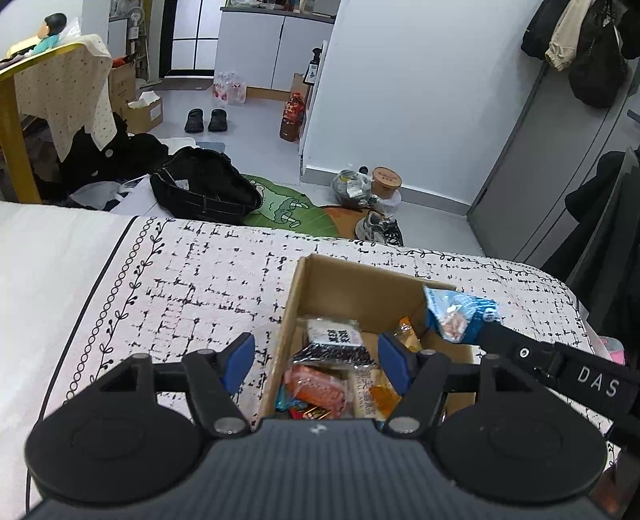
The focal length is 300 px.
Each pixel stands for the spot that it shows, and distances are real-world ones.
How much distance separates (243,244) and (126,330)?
18.5 cm

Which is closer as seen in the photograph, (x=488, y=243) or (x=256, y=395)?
(x=256, y=395)

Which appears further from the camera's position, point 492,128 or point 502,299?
point 492,128

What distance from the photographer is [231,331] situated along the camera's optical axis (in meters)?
0.30

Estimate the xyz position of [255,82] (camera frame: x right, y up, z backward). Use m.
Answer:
(-0.506, 1.508, -2.051)

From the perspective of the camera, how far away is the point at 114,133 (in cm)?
71.8

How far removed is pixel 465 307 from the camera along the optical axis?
0.17 meters

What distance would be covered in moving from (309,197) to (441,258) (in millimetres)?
943

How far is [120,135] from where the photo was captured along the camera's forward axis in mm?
992

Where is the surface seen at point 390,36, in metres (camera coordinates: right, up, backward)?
(0.293, 0.923, -0.897)

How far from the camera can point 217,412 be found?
0.06 meters

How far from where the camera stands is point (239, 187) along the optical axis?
107.8 cm

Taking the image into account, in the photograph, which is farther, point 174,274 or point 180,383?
point 174,274

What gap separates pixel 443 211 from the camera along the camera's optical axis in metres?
1.51

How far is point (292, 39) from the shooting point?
1.78 m

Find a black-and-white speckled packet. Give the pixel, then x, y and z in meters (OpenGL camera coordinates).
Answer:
(334,348), at (0.015, -0.071, -0.254)

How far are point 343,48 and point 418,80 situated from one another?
13.55 inches

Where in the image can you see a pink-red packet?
[320,386]

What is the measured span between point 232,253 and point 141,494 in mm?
348
